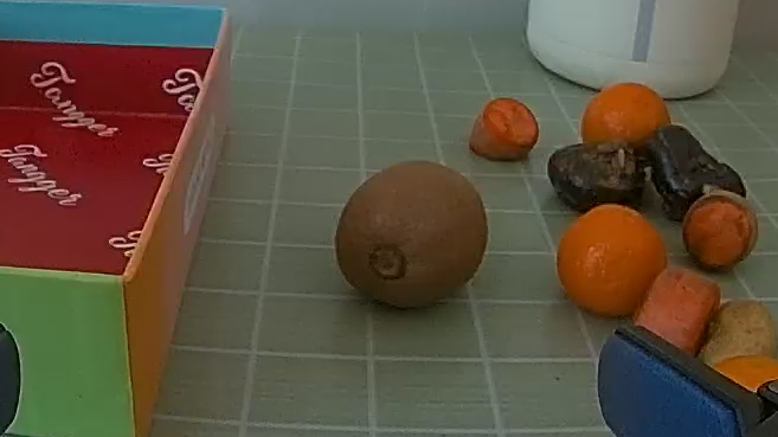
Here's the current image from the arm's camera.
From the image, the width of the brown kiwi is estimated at 50mm.
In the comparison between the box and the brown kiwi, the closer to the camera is the brown kiwi.
